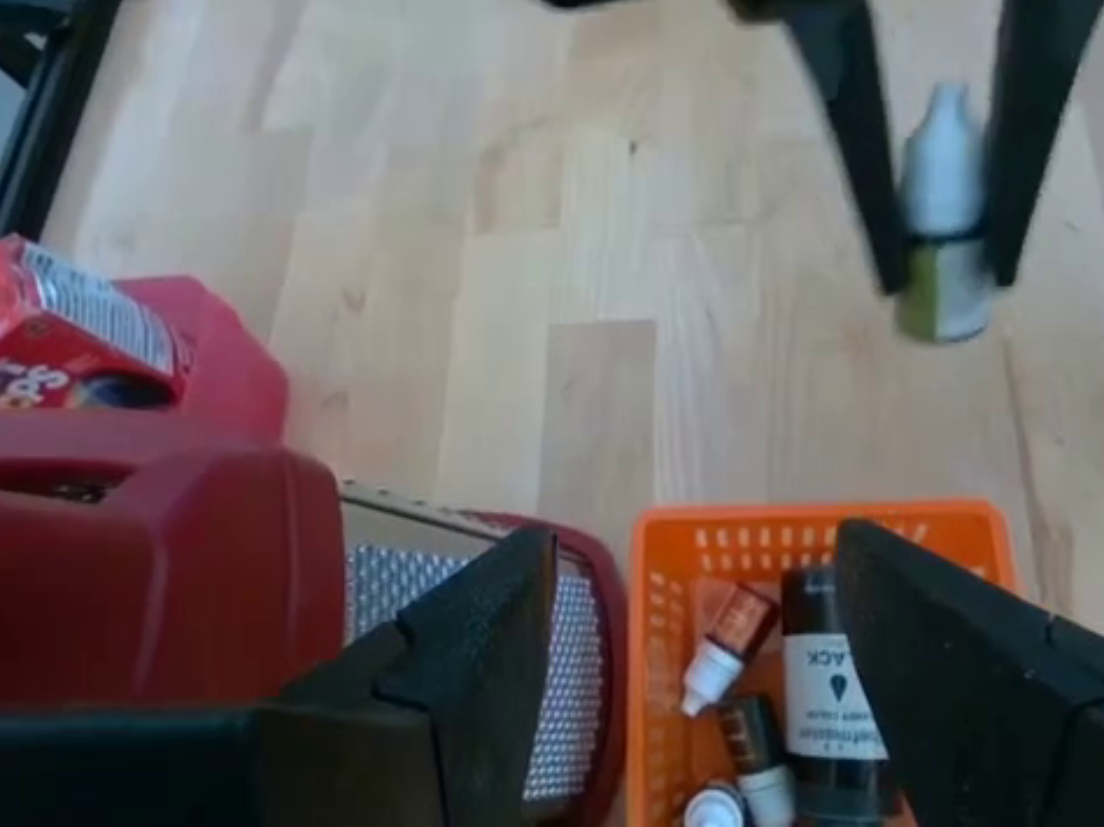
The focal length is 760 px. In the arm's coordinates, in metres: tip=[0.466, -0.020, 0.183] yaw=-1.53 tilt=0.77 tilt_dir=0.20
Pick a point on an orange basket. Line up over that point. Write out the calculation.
Orange basket: pixel (711, 548)
Spot straight below the gripper: (729, 659)
Error right in the picture ≈ -0.004 m
Error up in the picture ≈ 0.034 m
Picture right, in the arm's axes = (cos(yaw), sin(yaw)) = (cos(-1.53), sin(-1.53)) = (0.041, -0.999)
Picture up, in the arm's axes = (-sin(yaw), cos(yaw)) = (0.999, 0.041)
Move = error right × picture right + error up × picture up = -0.004 × (0.041, -0.999) + 0.034 × (0.999, 0.041) = (0.034, 0.005) m
New position = tip + move = (0.466, -0.020) + (0.034, 0.005) = (0.500, -0.015) m
Length of the move = √(0.034² + 0.005²) = 0.034 m
Lined up before the move (within 0.02 m)? 0.034 ≥ 0.02, so no
